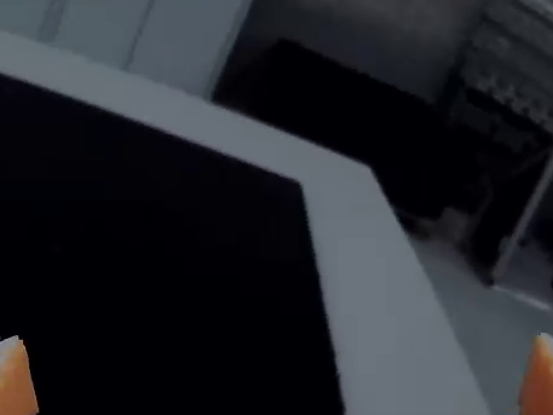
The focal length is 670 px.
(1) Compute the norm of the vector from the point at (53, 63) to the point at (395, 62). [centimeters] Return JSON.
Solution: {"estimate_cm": 307.9}
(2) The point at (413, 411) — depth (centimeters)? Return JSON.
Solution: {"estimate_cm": 56.8}
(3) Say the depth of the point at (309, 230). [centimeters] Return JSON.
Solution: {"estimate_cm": 79.9}
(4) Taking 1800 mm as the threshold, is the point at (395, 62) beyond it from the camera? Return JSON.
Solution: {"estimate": true}
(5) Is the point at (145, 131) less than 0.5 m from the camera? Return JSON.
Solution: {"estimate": false}
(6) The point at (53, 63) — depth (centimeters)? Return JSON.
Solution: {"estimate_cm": 98.2}
